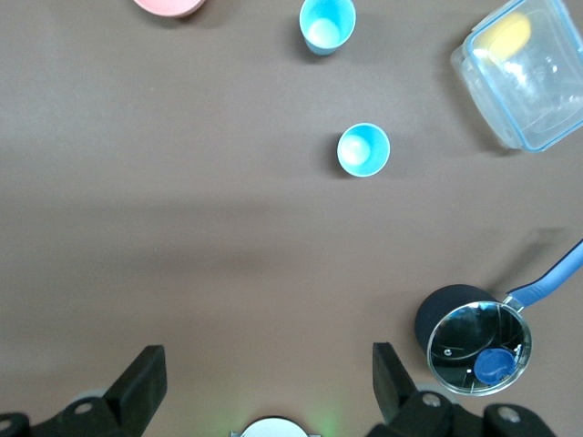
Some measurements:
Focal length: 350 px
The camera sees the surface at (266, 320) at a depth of 66.3 cm.
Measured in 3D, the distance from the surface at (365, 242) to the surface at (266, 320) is 23.6 cm.
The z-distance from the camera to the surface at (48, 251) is 64.3 cm.
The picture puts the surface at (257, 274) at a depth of 64.5 cm.
